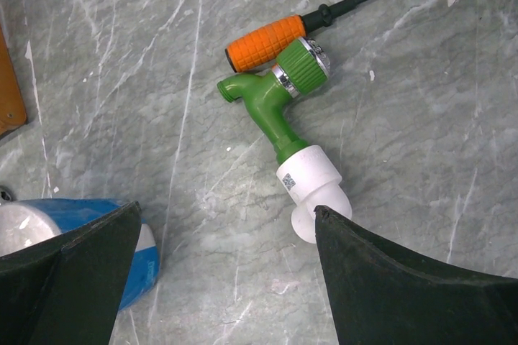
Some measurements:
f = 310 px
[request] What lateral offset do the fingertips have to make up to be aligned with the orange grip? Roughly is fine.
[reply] About 2 cm to the right.
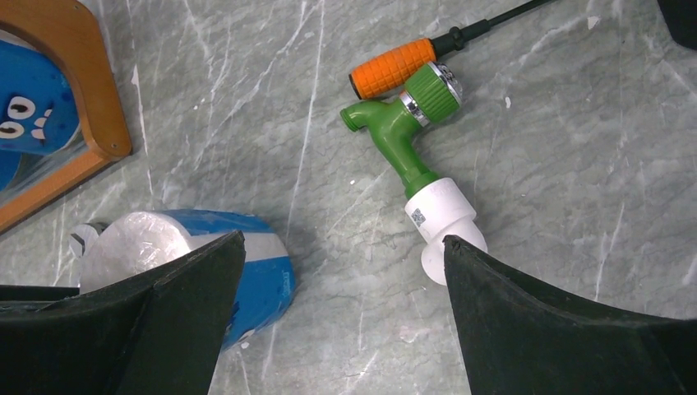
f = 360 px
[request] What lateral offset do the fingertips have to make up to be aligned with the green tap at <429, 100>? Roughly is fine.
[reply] About 6 cm to the right.
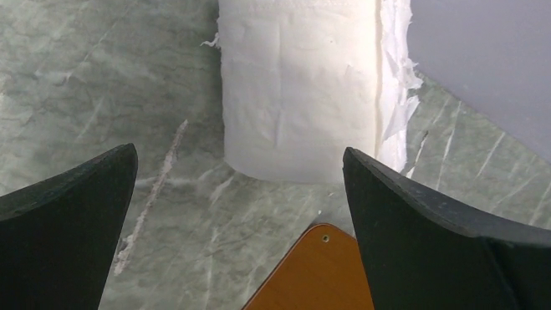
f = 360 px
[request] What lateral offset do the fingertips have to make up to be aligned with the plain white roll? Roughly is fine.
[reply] About 3 cm to the right.
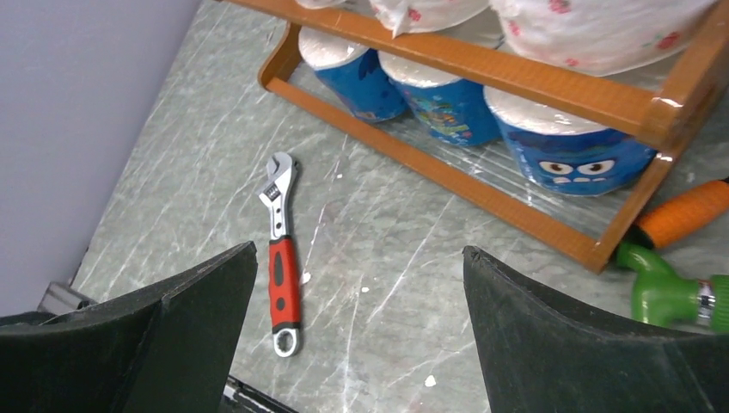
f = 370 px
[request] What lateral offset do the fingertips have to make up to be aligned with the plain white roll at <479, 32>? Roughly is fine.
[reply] About 8 cm to the right.
